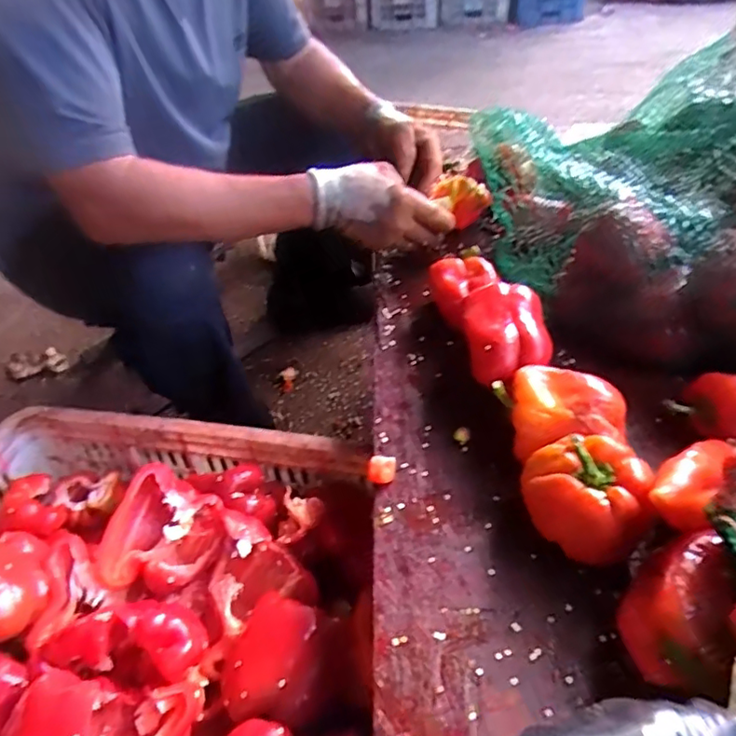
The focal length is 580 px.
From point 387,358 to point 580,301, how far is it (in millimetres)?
198

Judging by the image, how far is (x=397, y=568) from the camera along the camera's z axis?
431 mm

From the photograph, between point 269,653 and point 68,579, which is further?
point 68,579

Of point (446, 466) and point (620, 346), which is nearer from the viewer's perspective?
point (446, 466)

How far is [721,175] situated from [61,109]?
62.1cm

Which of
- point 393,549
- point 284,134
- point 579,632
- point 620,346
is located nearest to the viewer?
point 579,632

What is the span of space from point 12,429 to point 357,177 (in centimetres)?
47.3

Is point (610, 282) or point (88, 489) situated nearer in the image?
point (610, 282)

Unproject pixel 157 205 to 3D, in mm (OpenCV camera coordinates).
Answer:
(-210, -162, 580)

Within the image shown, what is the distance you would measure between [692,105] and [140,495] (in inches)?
28.75

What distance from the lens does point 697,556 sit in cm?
35.9

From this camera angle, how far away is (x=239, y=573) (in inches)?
21.44

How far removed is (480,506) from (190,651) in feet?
0.82

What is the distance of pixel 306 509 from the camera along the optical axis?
57.1 centimetres

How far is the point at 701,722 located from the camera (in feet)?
0.72

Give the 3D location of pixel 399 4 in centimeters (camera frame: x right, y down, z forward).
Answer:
(13.3, -155.0, 247.4)

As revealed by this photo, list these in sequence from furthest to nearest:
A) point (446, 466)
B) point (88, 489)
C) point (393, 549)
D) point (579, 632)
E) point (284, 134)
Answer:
point (284, 134) → point (88, 489) → point (446, 466) → point (393, 549) → point (579, 632)

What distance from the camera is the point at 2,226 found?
736mm

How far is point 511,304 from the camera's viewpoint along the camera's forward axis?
1.742ft

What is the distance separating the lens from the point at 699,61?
68.8 centimetres

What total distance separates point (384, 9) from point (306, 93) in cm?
193.3

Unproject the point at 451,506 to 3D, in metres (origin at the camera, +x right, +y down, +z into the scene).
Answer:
(0.067, 0.111, 0.467)

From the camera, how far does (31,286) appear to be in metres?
0.79
